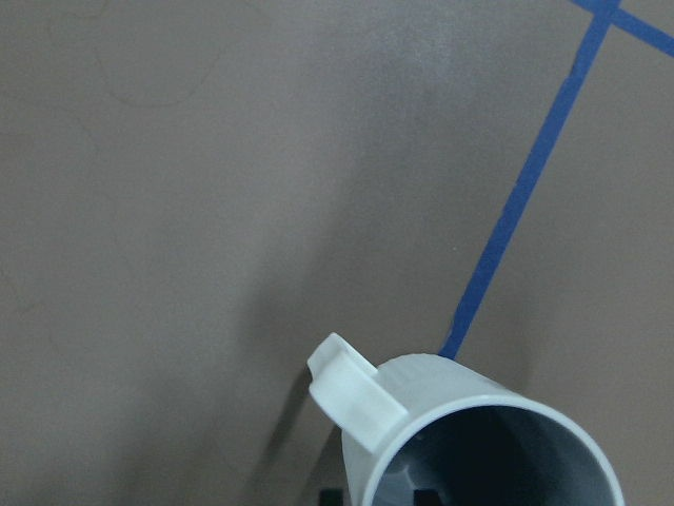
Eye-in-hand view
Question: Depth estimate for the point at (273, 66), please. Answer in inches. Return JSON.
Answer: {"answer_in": 9.6}

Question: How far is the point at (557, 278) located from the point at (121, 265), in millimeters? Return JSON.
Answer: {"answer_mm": 217}

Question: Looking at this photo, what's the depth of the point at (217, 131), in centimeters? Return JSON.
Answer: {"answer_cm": 23.9}

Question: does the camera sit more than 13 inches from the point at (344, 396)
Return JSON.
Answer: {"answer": false}

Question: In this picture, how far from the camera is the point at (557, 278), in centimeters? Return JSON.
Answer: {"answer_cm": 25.0}

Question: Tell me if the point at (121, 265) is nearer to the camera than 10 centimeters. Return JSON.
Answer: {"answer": false}

